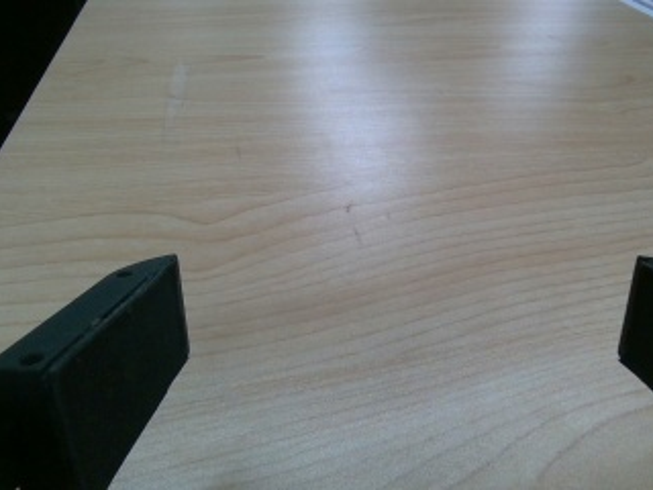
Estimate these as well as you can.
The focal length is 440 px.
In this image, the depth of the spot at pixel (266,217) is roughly 7.3 inches.
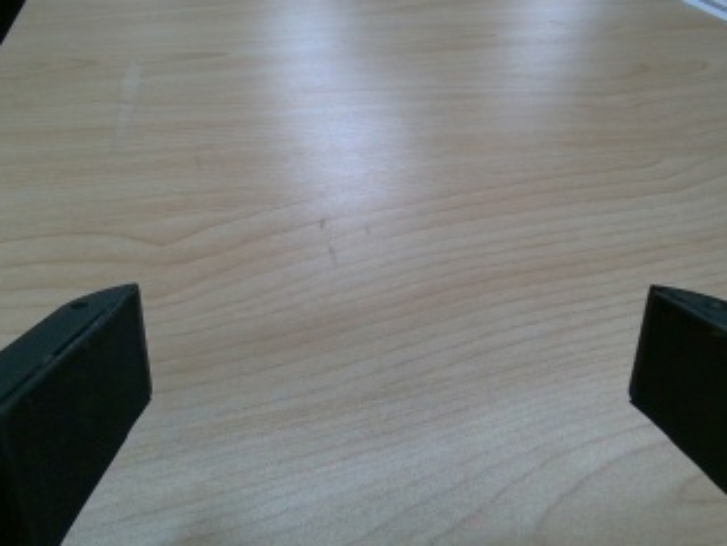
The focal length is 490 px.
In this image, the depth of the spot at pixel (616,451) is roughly 5.2 inches.
